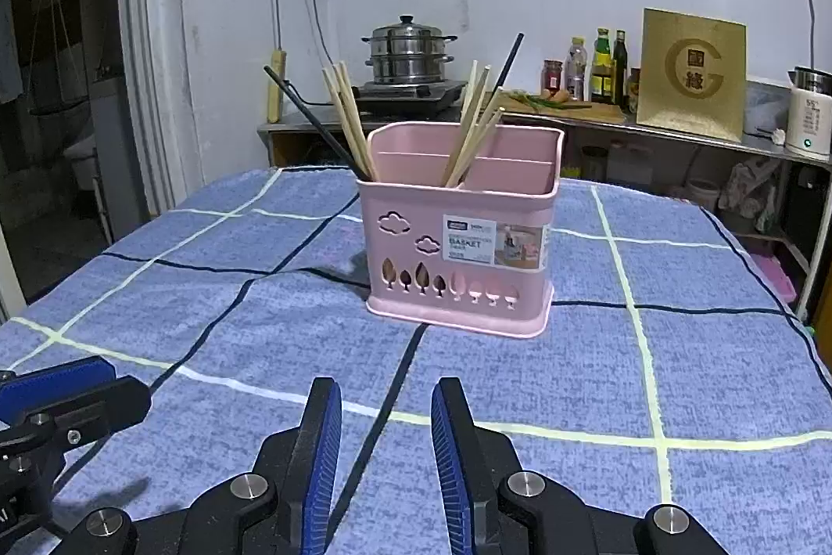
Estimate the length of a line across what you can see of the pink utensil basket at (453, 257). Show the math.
True size ≈ 13.7 cm
Edge pixels: (363, 221), (547, 233)
Size in the image = √((547 − 363)² + (233 − 221)²) = 184 px
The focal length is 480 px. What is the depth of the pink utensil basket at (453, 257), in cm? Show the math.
Depth = focal length × true size / size in the image = 480 × 13.7 / 184 = 35.7 cm
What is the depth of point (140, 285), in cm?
45.8
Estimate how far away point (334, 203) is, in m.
0.638
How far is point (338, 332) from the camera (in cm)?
36.6
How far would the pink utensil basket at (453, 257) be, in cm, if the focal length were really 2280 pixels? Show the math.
Depth = focal length × true size / size in the image = 2280 × 13.7 / 184 = 169.8 cm
